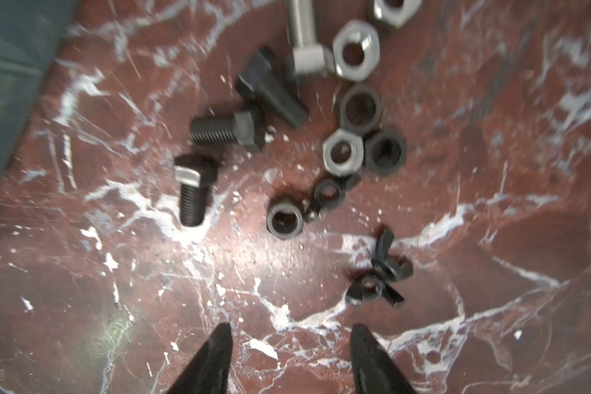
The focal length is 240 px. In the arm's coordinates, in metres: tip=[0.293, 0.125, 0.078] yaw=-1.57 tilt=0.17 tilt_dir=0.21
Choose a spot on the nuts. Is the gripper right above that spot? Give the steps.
Nuts: at (344, 156)
Going straight down, the gripper lands at: (289, 242)
Offset right in the image ≈ 0.035 m
Offset up in the image ≈ 0.057 m
Image right, in the arm's axes = (cos(yaw), sin(yaw)) = (cos(-1.57), sin(-1.57)) = (0.001, -1.000)
Image up, in the arm's axes = (-sin(yaw), cos(yaw)) = (1.000, 0.001)
Move = offset right × image right + offset up × image up = 0.035 × (0.001, -1.000) + 0.057 × (1.000, 0.001) = (0.057, -0.035) m
Goal = tip + move = (0.293, 0.125) + (0.057, -0.035) = (0.350, 0.090) m
Length of the move = √(0.057² + (-0.035)²) = 0.067 m
Lined up (within 0.02 m)? 0.067 ≥ 0.02, so no
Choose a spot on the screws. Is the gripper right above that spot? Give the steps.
Screws: at (226, 131)
Going straight down, the gripper lands at: (289, 242)
Offset right in the image ≈ -0.034 m
Offset up in the image ≈ 0.071 m
Image right, in the arm's axes = (cos(yaw), sin(yaw)) = (cos(-1.57), sin(-1.57)) = (0.001, -1.000)
Image up, in the arm's axes = (-sin(yaw), cos(yaw)) = (1.000, 0.001)
Move = offset right × image right + offset up × image up = -0.034 × (0.001, -1.000) + 0.071 × (1.000, 0.001) = (0.071, 0.034) m
Goal = tip + move = (0.293, 0.125) + (0.071, 0.034) = (0.364, 0.159) m
Length of the move = √(0.071² + 0.034²) = 0.079 m
Lined up (within 0.02 m)? 0.079 ≥ 0.02, so no
